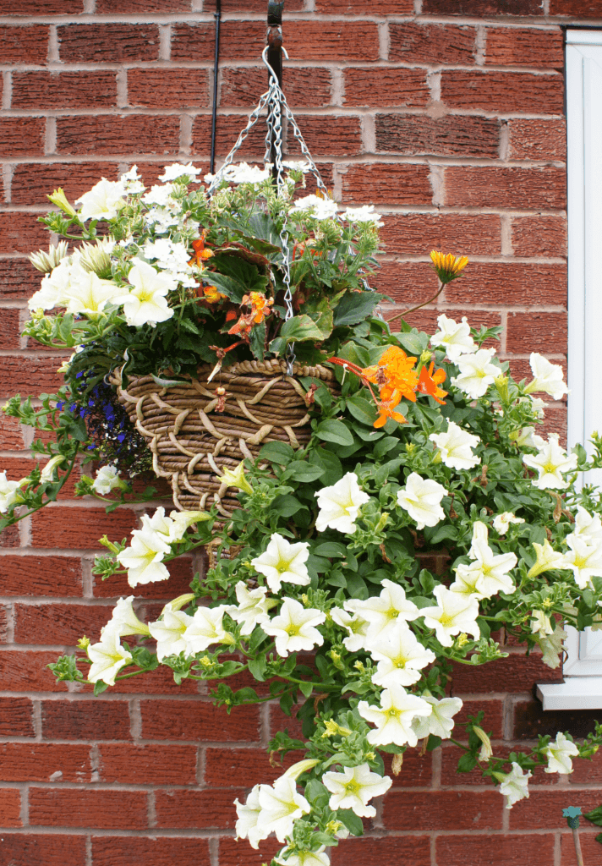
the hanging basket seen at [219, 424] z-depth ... 98.3 centimeters
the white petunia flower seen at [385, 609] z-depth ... 94.9 centimeters
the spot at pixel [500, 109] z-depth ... 149.0 centimeters
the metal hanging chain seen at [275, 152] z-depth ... 129.3 centimeters
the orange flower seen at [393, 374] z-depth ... 97.3 centimeters
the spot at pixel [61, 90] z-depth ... 148.8 centimeters
